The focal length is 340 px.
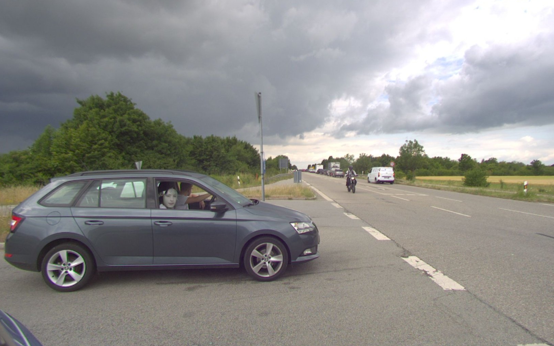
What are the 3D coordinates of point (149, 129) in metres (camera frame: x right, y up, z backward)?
(-13.77, 4.59, -37.35)

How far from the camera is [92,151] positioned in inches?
1264

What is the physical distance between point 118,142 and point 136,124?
108 inches

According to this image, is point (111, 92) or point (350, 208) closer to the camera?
point (350, 208)

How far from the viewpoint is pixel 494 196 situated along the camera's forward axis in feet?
68.0

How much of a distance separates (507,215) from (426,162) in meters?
44.1

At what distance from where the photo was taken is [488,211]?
12298 mm

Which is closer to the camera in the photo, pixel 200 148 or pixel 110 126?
pixel 110 126

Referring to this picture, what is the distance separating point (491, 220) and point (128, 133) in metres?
33.1

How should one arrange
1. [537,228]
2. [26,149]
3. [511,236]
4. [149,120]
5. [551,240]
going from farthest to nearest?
1. [149,120]
2. [26,149]
3. [537,228]
4. [511,236]
5. [551,240]

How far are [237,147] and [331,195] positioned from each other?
31.1 metres

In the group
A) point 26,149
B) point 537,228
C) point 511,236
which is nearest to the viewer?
point 511,236

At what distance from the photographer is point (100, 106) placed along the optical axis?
36.2 metres

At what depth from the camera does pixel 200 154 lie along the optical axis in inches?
1725

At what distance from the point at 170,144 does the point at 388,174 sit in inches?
952

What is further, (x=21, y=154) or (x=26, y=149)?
(x=26, y=149)

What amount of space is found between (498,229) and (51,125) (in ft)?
116

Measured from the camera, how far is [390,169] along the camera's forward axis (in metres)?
36.9

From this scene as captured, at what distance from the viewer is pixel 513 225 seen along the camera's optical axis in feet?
29.9

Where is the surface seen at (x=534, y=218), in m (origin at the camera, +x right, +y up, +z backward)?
(8.38, -1.44, -10.73)

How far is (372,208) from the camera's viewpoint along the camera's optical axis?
13.1 metres

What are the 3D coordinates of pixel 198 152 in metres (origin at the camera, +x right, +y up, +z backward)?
(-9.85, 2.61, -43.54)

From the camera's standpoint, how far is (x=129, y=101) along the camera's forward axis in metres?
37.5
